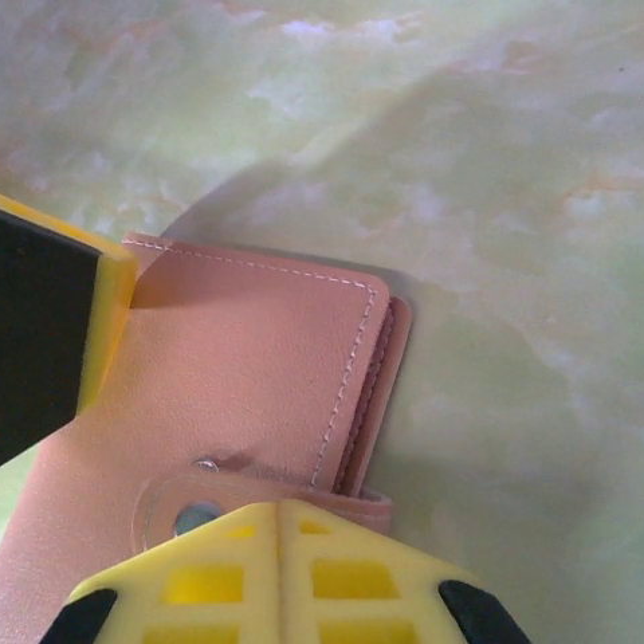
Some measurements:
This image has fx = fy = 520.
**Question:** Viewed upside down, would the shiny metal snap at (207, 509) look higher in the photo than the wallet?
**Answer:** yes

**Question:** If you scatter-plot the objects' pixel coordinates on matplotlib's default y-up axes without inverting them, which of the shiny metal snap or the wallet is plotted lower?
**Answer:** the wallet

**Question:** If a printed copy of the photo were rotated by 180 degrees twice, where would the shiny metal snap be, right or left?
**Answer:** left

